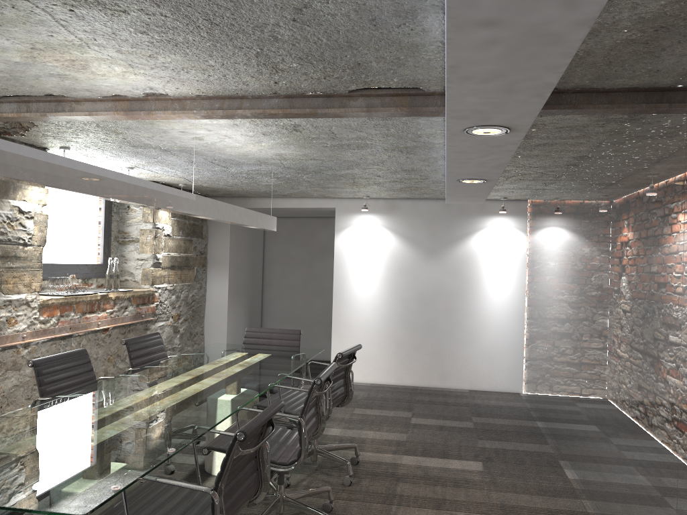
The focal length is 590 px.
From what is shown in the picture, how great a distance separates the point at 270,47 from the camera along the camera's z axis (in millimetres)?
2107

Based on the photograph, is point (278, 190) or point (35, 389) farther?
point (278, 190)

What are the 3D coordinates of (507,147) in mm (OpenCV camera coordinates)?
(843, -567, 3057)

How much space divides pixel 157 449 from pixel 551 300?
3742 millimetres

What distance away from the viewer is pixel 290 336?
4810 mm

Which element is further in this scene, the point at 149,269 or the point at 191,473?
the point at 149,269

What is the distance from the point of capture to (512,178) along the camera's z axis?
5020mm

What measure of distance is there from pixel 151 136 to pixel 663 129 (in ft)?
9.32

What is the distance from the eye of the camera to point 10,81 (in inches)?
103

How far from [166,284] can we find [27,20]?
14.7 ft

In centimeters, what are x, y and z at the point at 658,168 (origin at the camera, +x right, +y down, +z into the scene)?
(134, -38, 253)

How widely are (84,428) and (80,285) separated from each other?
333 centimetres

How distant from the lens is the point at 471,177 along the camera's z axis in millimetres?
4130

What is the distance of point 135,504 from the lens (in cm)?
222

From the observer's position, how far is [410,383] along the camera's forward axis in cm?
682

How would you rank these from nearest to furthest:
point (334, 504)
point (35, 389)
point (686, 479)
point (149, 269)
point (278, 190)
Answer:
point (686, 479)
point (334, 504)
point (35, 389)
point (149, 269)
point (278, 190)

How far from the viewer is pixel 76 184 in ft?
7.14

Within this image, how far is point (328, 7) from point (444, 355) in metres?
5.46

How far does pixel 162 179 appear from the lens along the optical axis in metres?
5.80

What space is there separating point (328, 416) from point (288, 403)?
369mm

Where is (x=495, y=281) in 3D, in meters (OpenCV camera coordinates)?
(1.70, 0.27, 6.67)

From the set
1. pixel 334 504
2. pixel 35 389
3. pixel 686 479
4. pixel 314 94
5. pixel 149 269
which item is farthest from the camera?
pixel 149 269

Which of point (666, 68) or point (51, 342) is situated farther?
point (51, 342)
